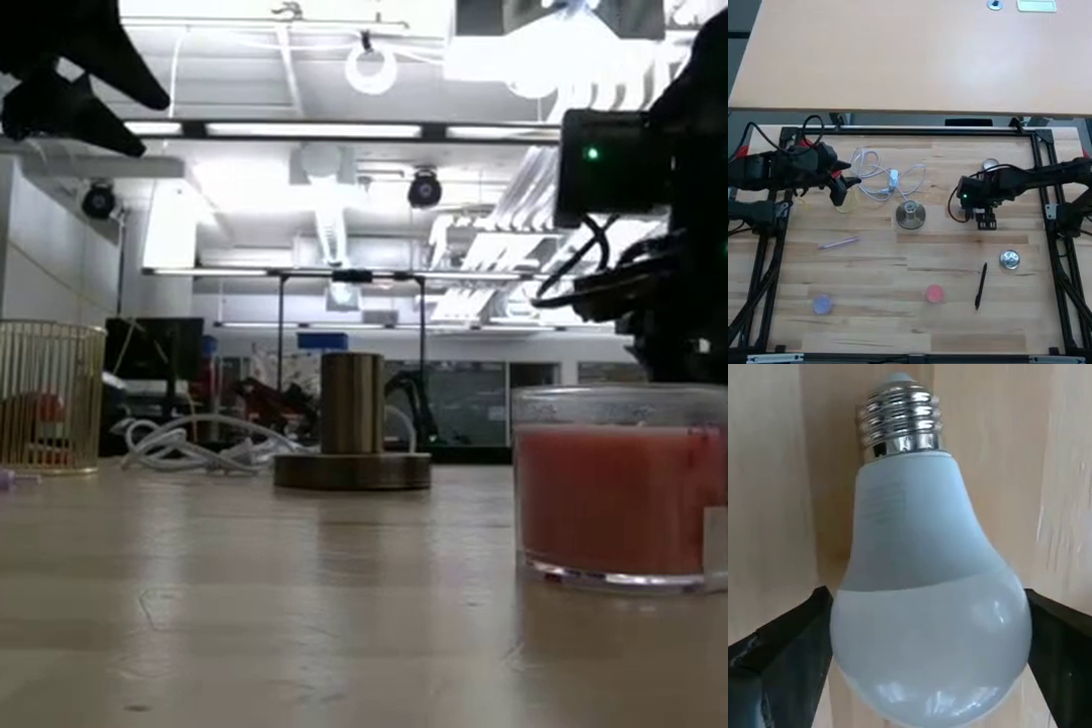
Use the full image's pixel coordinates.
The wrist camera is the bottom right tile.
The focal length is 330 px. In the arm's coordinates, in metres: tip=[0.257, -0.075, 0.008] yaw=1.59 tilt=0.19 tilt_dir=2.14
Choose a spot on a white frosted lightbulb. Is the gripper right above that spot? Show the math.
White frosted lightbulb: pixel (921, 567)
Going straight down, the gripper lands at: (928, 603)
Gap right in the image ~ -0.010 m
Gap up in the image ~ 0.021 m
Image right, in the arm's axes = (cos(yaw), sin(yaw)) = (cos(1.59), sin(1.59)) = (-0.019, 1.000)
Image up, in the arm's axes = (-sin(yaw), cos(yaw)) = (-1.000, -0.019)
Move = gap right * image right + gap up * image up = -0.010 * (-0.019, 1.000) + 0.021 * (-1.000, -0.019) = (-0.021, -0.010) m
Goal = tip + move = (0.257, -0.075) + (-0.021, -0.010) = (0.236, -0.085) m
Length of the move = sqrt((-0.021)**2 + (-0.010)**2) = 0.023 m
Lined up (within 0.02 m)? 0.023 >= 0.02, so no
